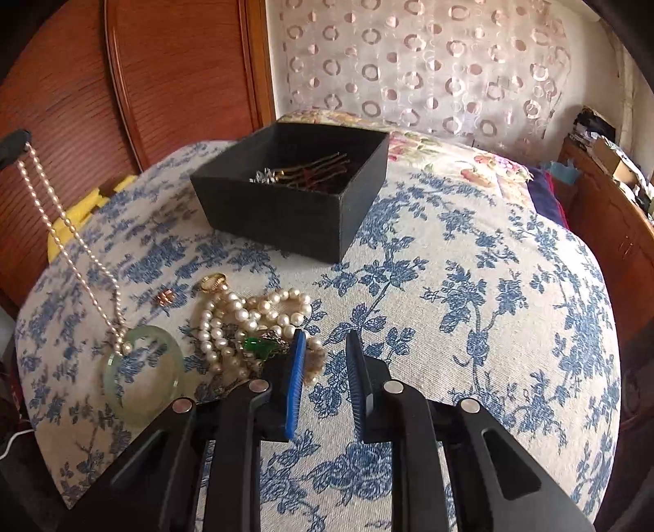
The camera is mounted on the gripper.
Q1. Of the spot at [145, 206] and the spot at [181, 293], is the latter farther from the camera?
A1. no

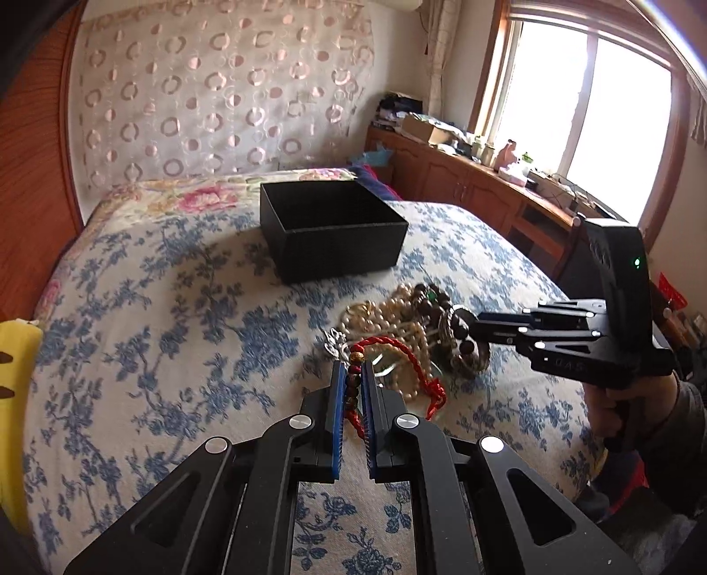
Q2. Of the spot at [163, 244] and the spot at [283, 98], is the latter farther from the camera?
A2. yes

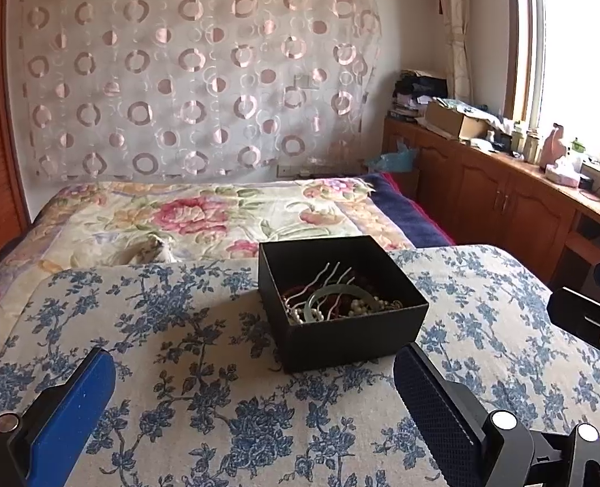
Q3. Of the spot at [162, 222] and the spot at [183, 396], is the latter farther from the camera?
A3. no

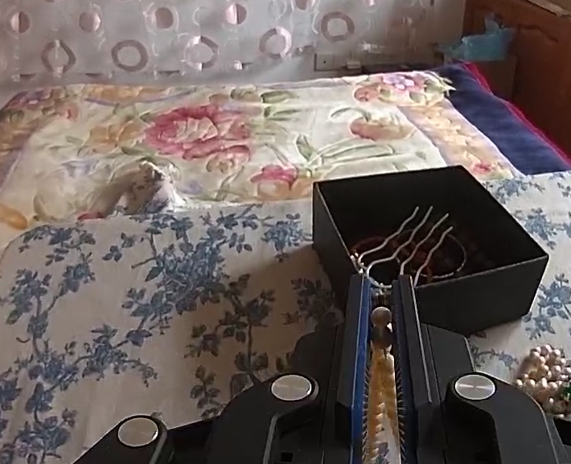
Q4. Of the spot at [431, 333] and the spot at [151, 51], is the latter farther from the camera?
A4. yes

